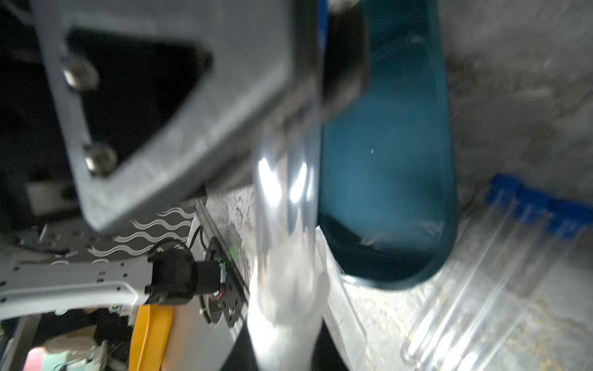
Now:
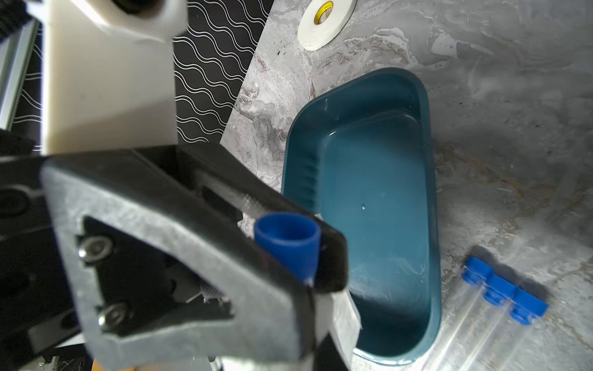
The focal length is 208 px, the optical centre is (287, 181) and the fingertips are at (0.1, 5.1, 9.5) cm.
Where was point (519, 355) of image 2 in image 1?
[561, 277]
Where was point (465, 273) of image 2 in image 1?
[491, 194]
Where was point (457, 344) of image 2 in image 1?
[482, 275]
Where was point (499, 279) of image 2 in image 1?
[533, 193]
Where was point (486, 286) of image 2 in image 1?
[518, 204]
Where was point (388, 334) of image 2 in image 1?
[390, 266]
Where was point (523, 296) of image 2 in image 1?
[565, 205]
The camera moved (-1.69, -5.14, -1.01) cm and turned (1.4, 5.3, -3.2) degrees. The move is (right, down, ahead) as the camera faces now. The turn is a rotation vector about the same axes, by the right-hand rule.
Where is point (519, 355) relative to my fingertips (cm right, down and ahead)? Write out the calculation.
Same point in image 1: (561, 277)
Lens distortion: small, but non-square pixels can throw off triangulation
Depth by eye ≈ 15.2 cm
Right of the camera ≈ 17.0 cm
Down from the camera ≈ 11.9 cm
From the fingertips = (right, down, depth) - fingertips = (17.0, 11.9, 15.2) - (0.1, 5.1, 9.5) = (16.9, 6.8, 5.7) cm
Would closing now pinch that exact spot? no
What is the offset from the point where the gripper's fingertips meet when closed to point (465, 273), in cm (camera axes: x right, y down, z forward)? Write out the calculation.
Same point in image 1: (491, 194)
Lens distortion: small, but non-square pixels can throw off triangulation
Depth by eye ≈ 17.4 cm
Right of the camera ≈ 15.0 cm
Down from the camera ≈ 7.2 cm
From the fingertips = (right, down, depth) - fingertips = (15.0, 7.2, 17.4) - (0.1, 5.1, 9.5) = (14.9, 2.1, 7.9) cm
Would closing now pinch that exact spot? no
